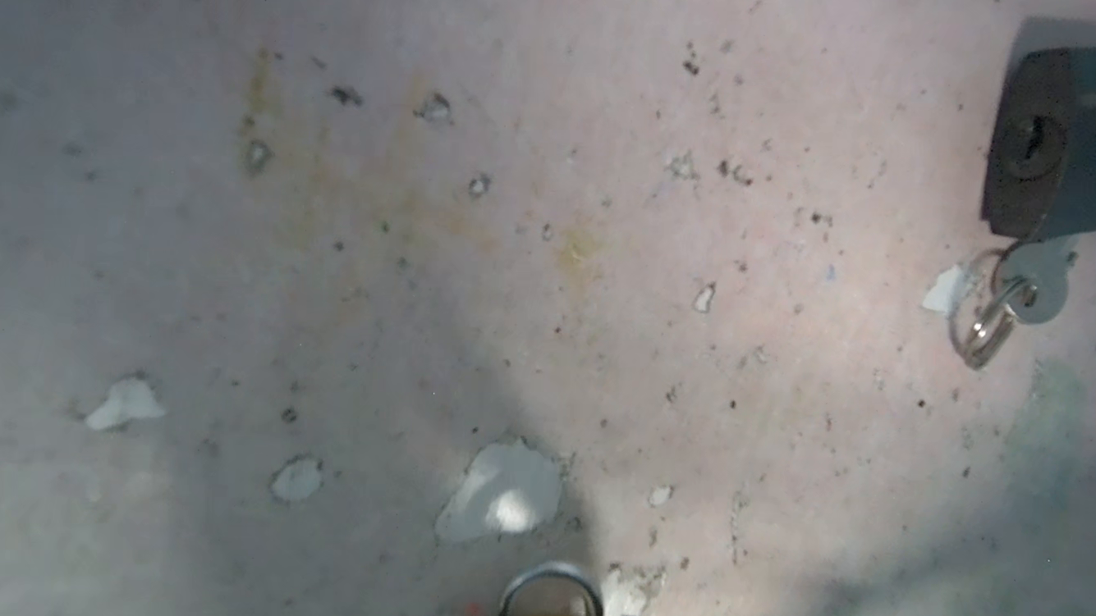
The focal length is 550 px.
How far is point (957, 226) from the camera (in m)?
0.11
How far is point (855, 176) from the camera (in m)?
0.10
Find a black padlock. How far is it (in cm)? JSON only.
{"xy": [1092, 134], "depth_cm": 10.1}
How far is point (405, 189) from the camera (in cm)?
7.6
